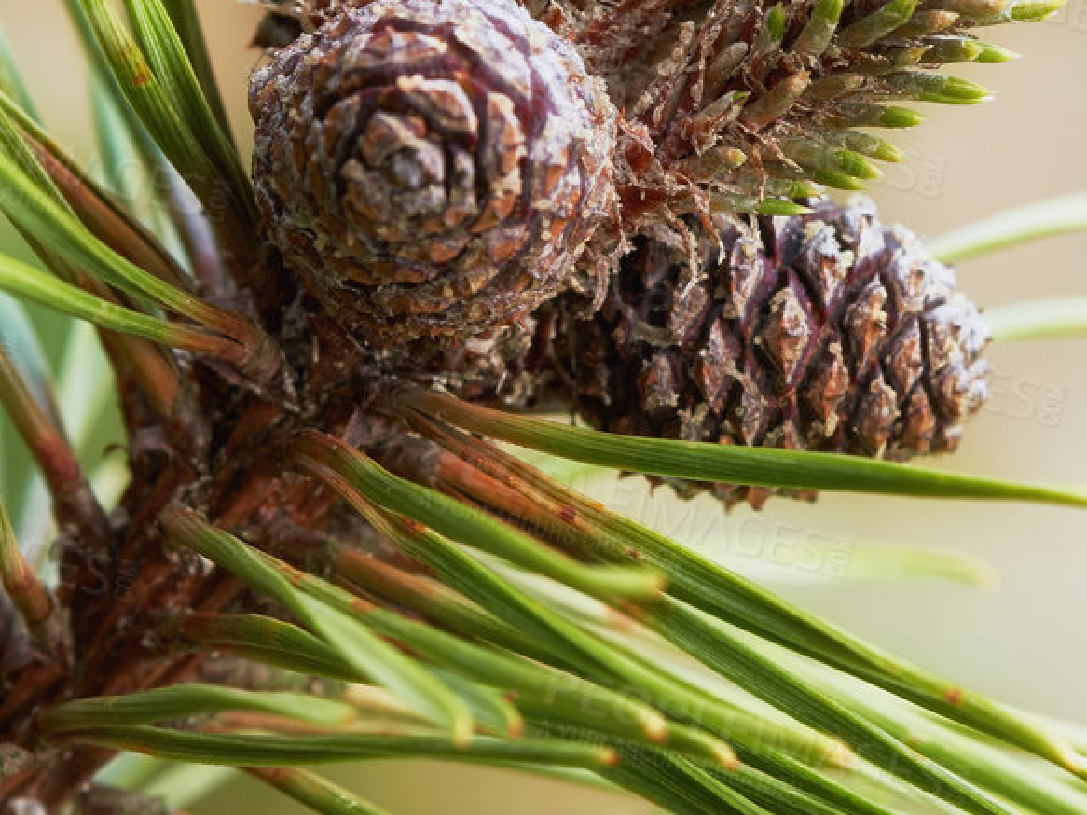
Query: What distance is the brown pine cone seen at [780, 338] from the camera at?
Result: 143mm
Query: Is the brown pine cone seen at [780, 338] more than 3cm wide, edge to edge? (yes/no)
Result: no
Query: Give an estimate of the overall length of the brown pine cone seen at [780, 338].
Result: 24mm
